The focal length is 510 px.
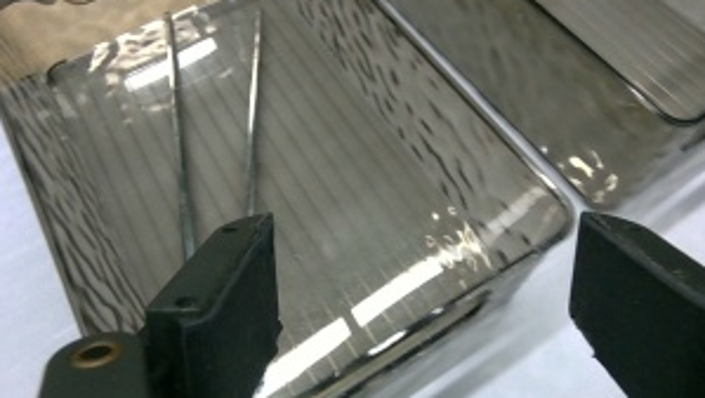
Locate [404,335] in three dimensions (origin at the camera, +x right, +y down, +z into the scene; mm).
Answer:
(16, 41, 152)

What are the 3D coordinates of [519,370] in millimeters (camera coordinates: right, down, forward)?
(73, 75, 216)

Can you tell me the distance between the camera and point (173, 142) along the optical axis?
0.282 m

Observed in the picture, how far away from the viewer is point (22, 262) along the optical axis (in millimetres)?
255

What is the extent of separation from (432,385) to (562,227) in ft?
0.304

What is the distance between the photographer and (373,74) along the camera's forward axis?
0.263 metres

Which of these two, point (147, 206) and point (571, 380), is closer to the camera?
point (571, 380)

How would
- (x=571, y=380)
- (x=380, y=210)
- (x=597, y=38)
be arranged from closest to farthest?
(x=571, y=380)
(x=380, y=210)
(x=597, y=38)

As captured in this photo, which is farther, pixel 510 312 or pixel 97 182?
pixel 97 182

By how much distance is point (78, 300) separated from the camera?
16.2cm

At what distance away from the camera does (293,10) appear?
1.070 ft

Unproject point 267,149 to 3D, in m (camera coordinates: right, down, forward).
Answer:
(-0.045, -0.026, 0.276)

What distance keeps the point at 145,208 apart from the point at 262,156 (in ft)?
0.209

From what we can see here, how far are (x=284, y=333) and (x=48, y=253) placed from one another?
0.414 feet

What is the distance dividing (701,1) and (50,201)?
1.173 feet

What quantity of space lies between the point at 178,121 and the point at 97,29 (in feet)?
0.273

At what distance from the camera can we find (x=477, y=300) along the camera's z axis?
170 mm

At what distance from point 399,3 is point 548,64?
4.82 inches

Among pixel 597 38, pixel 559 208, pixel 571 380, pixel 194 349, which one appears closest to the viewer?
pixel 194 349

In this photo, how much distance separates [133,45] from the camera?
0.318 metres

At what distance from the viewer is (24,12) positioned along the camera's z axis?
0.285 m

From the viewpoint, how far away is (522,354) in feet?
0.719

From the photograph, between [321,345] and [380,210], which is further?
[380,210]
